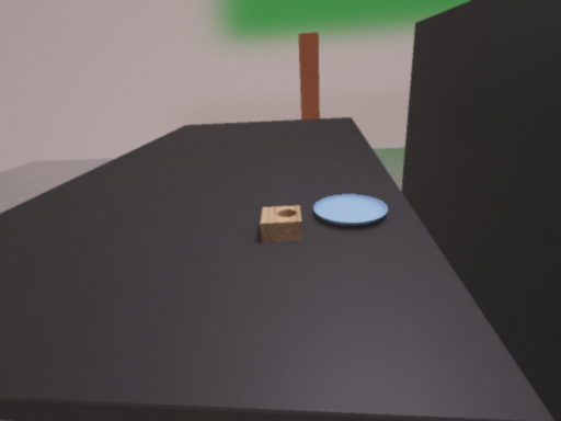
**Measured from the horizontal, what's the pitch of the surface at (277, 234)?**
90 deg

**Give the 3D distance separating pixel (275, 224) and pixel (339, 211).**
0.16 m

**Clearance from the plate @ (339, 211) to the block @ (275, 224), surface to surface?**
0.03 m

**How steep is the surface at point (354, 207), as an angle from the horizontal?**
2 deg

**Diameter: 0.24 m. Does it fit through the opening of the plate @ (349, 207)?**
no

